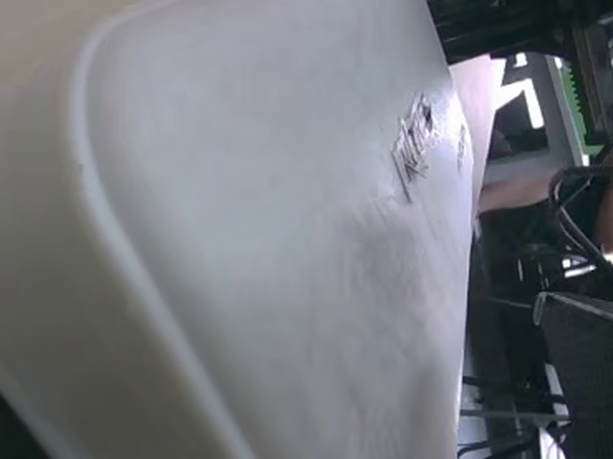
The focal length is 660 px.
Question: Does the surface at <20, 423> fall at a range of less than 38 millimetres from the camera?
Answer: nope

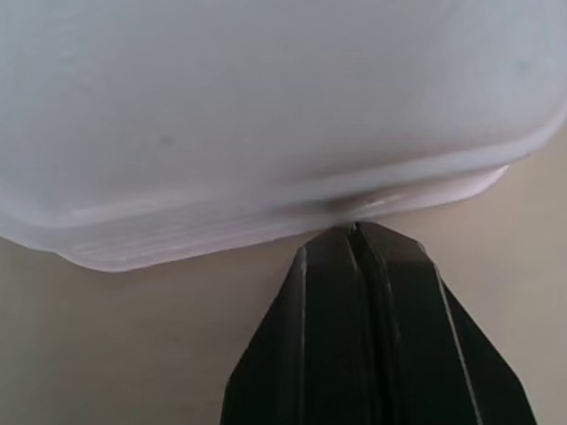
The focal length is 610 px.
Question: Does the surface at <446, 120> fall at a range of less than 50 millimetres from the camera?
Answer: nope

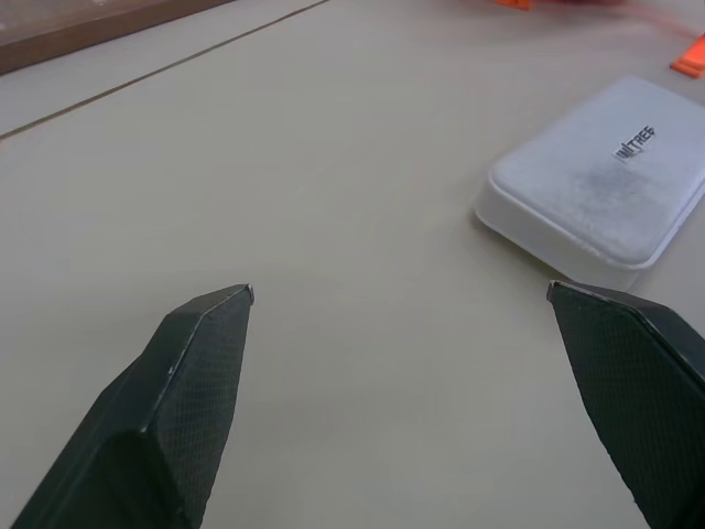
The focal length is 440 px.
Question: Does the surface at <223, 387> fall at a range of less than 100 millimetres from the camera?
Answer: yep

